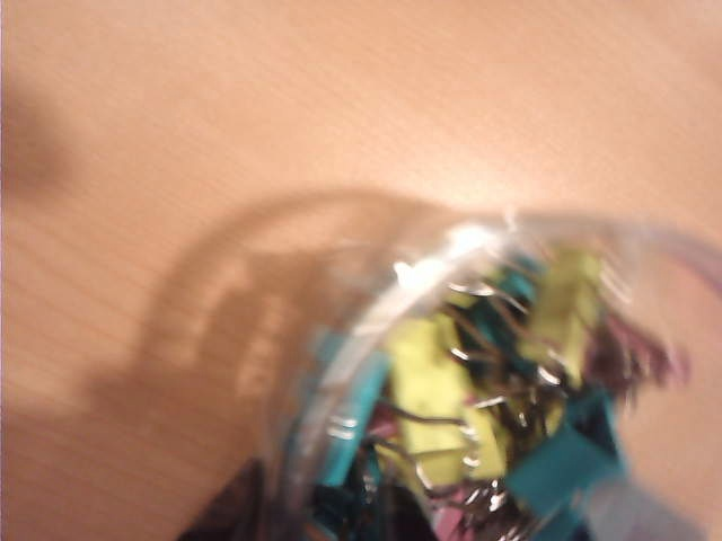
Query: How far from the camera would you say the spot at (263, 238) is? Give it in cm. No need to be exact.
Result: Close to 13 cm.
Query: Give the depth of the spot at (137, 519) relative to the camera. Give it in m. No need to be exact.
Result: Looks like 0.13 m.
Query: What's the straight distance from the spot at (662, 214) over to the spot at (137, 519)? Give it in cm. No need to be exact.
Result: approx 17 cm
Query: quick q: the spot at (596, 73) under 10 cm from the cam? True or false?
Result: false
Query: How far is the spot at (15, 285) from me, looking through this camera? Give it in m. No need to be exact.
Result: About 0.12 m from the camera.
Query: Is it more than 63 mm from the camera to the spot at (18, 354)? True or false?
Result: true
